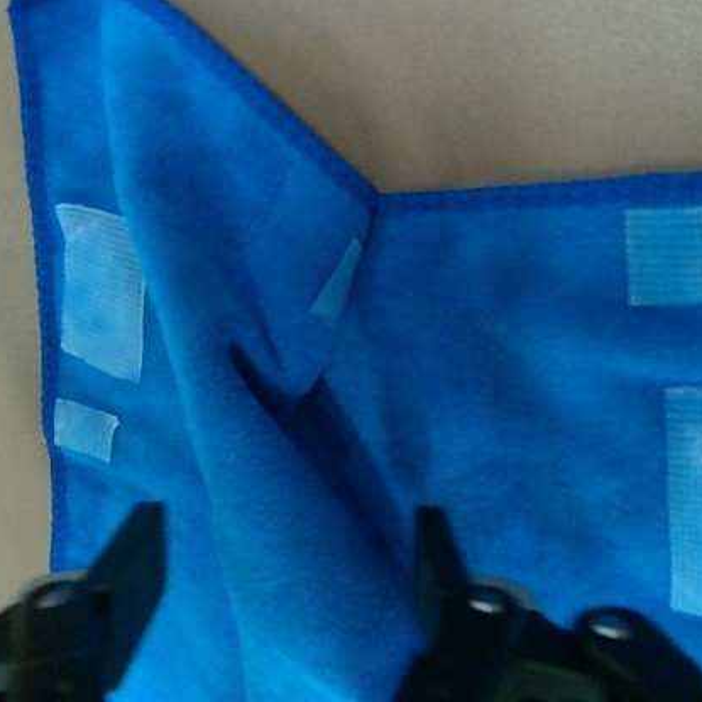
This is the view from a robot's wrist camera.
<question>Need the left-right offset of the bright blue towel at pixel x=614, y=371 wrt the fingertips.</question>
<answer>0.070 m to the right</answer>
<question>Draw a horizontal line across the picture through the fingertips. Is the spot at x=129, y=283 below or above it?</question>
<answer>Above</answer>
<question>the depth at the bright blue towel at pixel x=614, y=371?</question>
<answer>Around 0.140 m</answer>
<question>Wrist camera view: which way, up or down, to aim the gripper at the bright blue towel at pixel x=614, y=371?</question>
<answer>Up</answer>
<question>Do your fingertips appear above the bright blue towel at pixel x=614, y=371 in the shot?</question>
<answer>No</answer>
